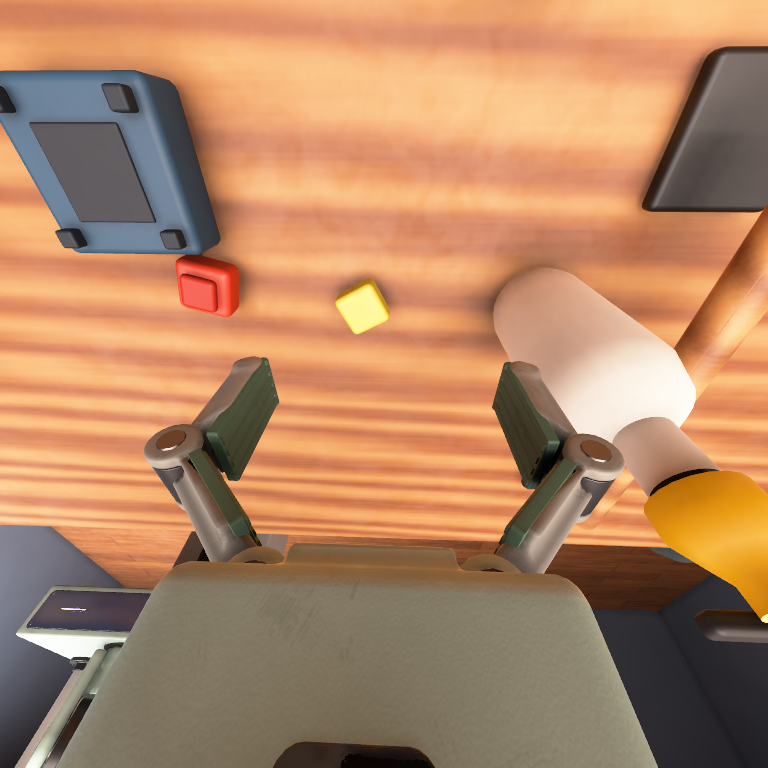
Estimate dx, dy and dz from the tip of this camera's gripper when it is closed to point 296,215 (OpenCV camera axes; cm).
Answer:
(-7.0, -13.4, 11.4)

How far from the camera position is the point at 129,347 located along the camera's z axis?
1.088ft

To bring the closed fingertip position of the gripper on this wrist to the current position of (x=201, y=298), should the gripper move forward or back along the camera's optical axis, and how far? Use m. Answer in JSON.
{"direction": "forward", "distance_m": 0.122}

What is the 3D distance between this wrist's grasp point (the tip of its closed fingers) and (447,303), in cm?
18.1

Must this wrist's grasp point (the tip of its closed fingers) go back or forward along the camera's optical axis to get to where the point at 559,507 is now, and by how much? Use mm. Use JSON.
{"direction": "back", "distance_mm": 60}

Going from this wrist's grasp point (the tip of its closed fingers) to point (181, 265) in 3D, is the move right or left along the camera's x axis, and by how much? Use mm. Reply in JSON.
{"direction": "left", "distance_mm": 163}

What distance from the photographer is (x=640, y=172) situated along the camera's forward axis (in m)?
0.226

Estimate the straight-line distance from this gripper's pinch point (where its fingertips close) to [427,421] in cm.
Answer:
25.5

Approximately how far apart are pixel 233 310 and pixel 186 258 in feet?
0.170

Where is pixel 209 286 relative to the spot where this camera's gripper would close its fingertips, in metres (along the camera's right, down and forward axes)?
(-0.141, -0.077, 0.116)

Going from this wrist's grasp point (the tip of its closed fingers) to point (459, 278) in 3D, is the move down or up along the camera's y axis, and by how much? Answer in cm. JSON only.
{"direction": "up", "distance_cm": 9.2}

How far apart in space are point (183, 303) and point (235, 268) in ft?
0.170

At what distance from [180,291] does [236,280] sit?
0.151ft

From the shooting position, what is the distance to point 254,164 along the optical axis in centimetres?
23.1

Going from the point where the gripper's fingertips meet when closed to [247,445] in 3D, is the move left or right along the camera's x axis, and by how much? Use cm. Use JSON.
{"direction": "left", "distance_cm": 5.0}

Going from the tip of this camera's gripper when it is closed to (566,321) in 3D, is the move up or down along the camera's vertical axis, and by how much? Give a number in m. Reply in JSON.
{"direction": "up", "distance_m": 0.037}

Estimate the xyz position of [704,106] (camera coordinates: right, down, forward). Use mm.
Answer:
(198, -171, 194)

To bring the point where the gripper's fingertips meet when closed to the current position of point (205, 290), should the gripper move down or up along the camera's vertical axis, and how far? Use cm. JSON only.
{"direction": "up", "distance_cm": 7.5}

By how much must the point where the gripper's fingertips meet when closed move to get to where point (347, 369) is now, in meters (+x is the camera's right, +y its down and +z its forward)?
(-0.040, -0.015, 0.203)

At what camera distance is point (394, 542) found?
2.151 m
